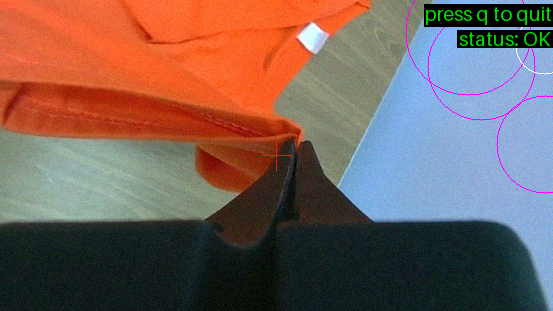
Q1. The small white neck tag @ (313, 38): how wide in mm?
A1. 27 millimeters

